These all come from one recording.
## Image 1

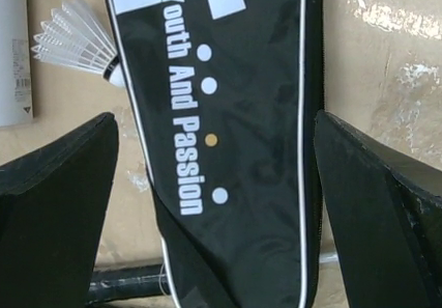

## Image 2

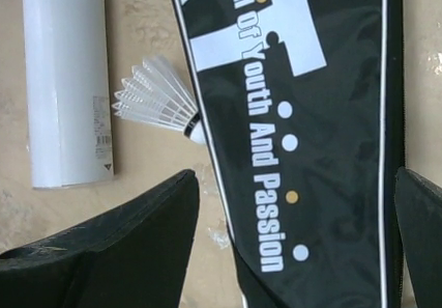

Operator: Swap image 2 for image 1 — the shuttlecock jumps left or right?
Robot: left
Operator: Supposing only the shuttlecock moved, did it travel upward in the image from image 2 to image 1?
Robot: yes
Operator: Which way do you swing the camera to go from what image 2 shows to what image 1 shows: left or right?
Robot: right
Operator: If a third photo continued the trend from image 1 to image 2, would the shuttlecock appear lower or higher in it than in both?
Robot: lower
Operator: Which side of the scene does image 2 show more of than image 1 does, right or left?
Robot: left
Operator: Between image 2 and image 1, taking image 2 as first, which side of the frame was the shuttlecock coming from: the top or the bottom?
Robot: the bottom
